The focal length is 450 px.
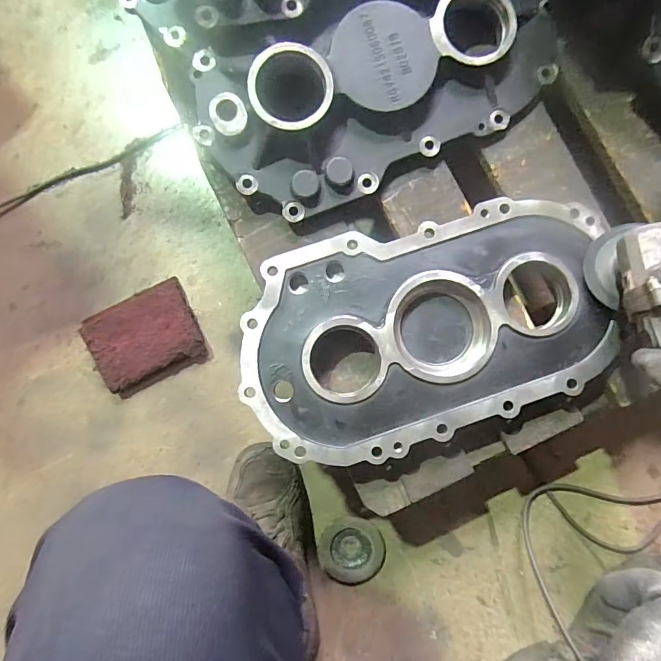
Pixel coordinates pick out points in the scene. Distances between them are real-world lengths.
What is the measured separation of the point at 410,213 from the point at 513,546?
1.518ft

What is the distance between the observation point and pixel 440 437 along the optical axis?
0.455m

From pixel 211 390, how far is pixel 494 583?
0.473 meters

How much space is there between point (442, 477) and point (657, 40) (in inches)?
19.52

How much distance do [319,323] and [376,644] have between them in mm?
470

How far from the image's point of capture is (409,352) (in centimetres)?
49.0

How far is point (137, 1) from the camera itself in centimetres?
52.0

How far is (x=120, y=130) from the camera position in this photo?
0.722m

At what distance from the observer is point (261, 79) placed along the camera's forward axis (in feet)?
1.518

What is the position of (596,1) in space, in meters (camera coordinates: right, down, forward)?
(0.279, -0.345, 0.476)

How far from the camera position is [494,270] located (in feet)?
1.564

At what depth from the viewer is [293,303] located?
471 millimetres

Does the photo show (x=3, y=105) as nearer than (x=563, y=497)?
No

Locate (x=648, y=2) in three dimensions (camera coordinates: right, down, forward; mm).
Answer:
(321, -332, 459)

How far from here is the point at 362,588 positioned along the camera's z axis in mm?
625

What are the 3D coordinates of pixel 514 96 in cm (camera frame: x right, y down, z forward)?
(20.6, -26.2, 50.8)

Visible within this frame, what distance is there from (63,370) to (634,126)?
805 millimetres

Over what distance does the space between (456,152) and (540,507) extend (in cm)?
47.8

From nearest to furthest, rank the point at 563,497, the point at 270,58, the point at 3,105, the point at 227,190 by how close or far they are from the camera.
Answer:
the point at 270,58
the point at 227,190
the point at 563,497
the point at 3,105

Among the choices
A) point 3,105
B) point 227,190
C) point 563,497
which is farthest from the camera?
point 3,105

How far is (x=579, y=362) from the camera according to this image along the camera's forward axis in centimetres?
46.9

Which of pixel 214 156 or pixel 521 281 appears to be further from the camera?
pixel 521 281

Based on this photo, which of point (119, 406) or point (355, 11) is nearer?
point (355, 11)
